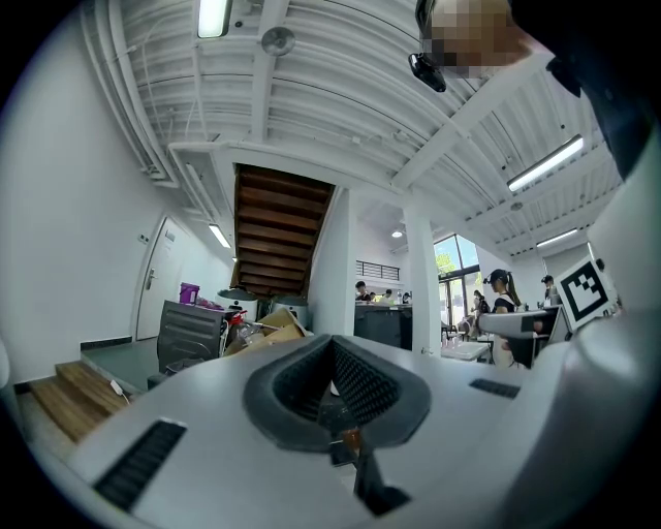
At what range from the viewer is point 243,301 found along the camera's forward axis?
167.3 cm

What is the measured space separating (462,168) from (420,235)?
1070 mm

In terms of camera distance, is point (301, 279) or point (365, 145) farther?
point (301, 279)

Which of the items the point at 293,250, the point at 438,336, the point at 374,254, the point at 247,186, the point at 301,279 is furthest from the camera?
the point at 374,254

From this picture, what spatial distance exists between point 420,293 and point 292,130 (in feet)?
7.141

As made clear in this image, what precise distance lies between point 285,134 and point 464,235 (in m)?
3.431

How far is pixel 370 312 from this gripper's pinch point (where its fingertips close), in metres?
1.475

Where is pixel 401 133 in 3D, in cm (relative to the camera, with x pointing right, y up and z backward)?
(70.9, 129.4, -123.0)

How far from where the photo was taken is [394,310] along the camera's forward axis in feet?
5.073

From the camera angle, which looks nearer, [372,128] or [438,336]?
[372,128]

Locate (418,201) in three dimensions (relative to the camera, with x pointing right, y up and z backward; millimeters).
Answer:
(1192, 813, -1876)

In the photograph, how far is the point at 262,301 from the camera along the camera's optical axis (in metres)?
2.596

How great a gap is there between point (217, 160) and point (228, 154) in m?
0.187

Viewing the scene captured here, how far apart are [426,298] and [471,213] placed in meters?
2.117

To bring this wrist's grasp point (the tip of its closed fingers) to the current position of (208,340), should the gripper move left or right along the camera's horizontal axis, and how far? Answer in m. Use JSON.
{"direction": "left", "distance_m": 0.874}

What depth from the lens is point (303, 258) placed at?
8.590ft

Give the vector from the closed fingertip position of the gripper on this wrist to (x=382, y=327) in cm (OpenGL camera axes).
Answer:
(51.4, -60.6, -135.2)

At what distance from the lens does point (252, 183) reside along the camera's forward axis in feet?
5.718

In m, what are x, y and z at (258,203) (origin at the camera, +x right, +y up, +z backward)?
(-0.963, 0.786, -1.901)

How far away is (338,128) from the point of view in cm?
126.8

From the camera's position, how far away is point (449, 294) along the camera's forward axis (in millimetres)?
6116

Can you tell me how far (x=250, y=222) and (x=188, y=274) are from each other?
6.806 ft

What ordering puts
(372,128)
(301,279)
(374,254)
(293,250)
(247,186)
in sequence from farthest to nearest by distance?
(374,254) → (301,279) → (293,250) → (247,186) → (372,128)

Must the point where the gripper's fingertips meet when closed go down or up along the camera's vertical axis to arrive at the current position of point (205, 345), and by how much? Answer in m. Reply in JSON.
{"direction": "down", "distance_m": 0.540}

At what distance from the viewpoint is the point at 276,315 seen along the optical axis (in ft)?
4.365

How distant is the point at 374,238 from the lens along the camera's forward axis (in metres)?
7.427
